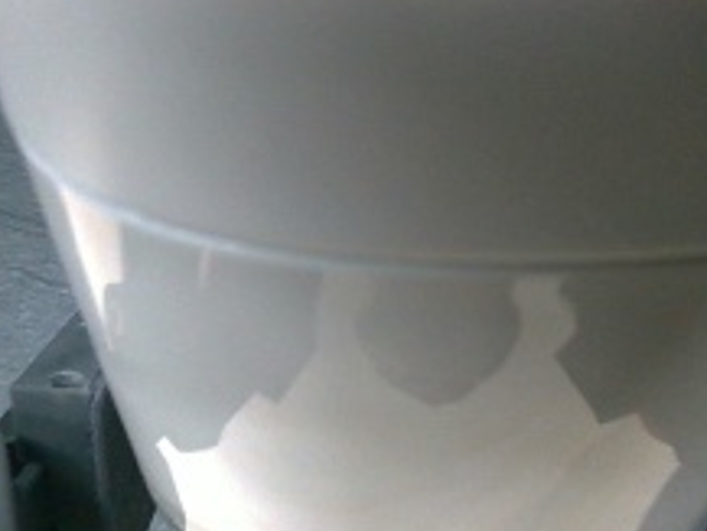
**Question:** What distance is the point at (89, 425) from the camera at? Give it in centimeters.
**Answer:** 7.3 centimeters

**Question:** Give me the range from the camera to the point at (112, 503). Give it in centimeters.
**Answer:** 7.6 centimeters

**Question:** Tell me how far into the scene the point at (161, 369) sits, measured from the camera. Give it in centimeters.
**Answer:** 5.5 centimeters

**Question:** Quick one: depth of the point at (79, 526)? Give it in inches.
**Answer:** 3.0 inches

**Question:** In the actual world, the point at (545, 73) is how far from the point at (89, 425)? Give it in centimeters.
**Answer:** 6.0 centimeters

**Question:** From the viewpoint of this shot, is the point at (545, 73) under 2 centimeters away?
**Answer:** no

